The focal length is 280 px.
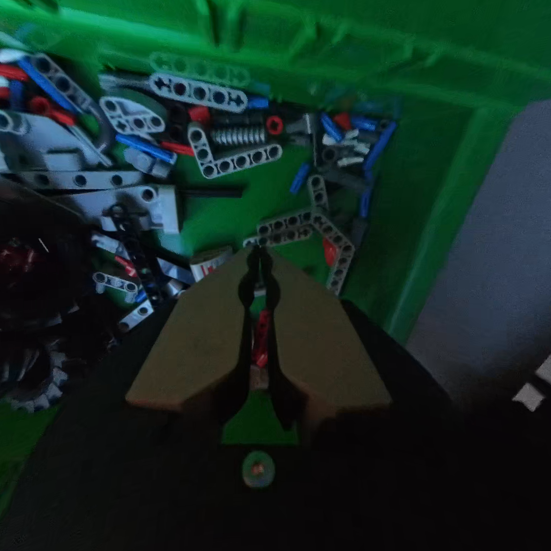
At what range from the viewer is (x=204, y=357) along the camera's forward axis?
0.244ft

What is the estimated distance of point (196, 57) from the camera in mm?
87

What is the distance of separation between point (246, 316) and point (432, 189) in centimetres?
9.1

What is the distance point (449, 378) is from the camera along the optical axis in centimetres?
24.6

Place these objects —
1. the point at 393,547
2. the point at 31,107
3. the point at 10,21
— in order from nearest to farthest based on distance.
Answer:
the point at 393,547 < the point at 10,21 < the point at 31,107

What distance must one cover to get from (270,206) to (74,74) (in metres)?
0.102

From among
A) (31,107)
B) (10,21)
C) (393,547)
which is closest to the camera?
(393,547)

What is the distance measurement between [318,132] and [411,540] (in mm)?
142

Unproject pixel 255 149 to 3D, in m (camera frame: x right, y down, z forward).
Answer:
(-0.010, -0.059, 0.130)

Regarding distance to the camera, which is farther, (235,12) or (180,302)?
(180,302)

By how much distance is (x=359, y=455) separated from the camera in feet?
0.174

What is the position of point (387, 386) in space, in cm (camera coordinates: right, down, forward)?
(2.7, 2.7, 7.0)

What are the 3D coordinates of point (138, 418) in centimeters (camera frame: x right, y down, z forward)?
(-3.0, 3.1, 6.0)

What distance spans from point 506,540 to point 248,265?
9.5cm

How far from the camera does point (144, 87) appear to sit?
4.49 inches

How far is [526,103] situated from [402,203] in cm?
5.0

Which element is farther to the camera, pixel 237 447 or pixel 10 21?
pixel 10 21

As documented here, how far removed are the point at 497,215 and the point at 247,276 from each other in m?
0.168

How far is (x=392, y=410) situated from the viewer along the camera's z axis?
2.55 inches

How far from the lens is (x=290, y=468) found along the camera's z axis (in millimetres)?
50

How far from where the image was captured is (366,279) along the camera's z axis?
159 mm

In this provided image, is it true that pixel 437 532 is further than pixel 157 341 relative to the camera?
No

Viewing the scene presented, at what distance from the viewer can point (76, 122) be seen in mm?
116
